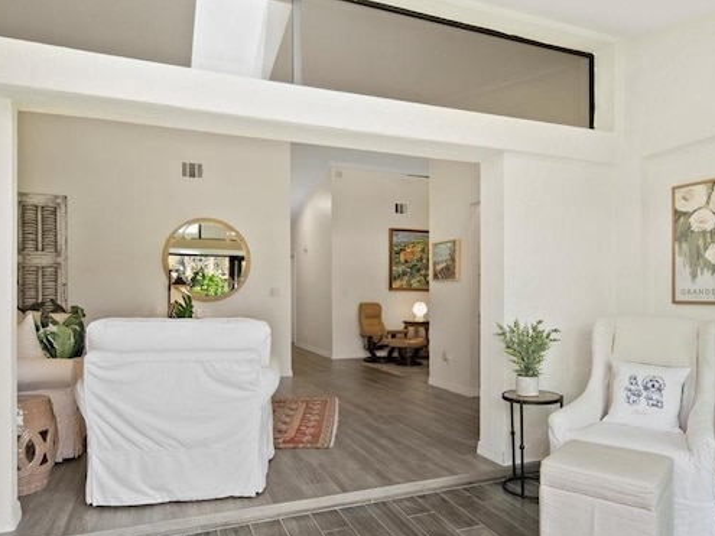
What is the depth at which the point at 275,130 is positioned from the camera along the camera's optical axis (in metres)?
3.11

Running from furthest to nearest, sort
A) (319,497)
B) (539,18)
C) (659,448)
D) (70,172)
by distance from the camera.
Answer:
(70,172) → (539,18) → (319,497) → (659,448)

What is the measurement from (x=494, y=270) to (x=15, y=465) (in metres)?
2.97

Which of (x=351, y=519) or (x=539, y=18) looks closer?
(x=351, y=519)

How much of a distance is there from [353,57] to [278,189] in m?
4.01

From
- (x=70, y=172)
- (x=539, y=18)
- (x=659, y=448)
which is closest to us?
(x=659, y=448)

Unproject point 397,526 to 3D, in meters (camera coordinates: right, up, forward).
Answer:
(0.21, -1.36, 2.69)

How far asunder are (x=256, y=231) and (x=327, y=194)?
2.77m

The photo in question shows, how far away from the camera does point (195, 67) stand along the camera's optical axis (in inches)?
122

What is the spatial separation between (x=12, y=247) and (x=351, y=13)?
2317 mm

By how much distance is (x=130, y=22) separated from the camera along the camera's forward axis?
3176mm

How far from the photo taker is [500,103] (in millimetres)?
3639

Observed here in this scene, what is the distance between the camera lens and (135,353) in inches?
113

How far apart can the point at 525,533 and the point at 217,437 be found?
171cm

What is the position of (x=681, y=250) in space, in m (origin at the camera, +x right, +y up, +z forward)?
(2.14, 0.11, 3.42)

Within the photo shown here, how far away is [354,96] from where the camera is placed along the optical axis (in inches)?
121

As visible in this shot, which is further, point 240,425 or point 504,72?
point 504,72

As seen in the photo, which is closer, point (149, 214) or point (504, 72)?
point (504, 72)

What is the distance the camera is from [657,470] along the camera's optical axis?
6.98ft

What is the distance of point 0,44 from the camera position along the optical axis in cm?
246

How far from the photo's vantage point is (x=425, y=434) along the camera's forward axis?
4221mm

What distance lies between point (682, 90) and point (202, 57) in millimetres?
2975

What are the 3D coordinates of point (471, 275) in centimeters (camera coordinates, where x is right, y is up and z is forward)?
(129, -9, 593)
